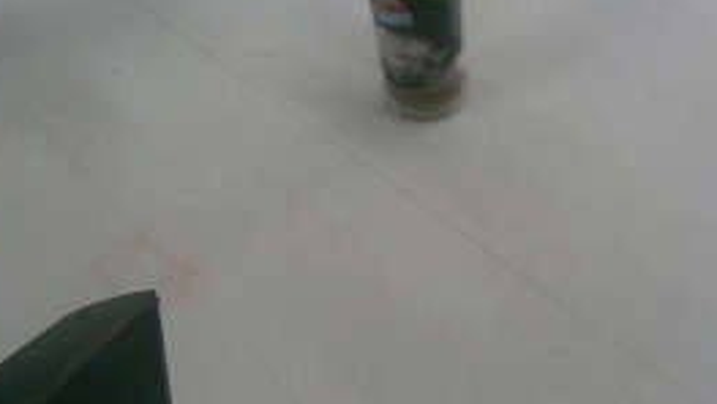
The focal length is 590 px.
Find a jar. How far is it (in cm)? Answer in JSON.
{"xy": [415, 36], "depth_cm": 23.8}
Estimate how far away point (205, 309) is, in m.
0.234
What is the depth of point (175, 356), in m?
0.223
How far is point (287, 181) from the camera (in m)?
0.266
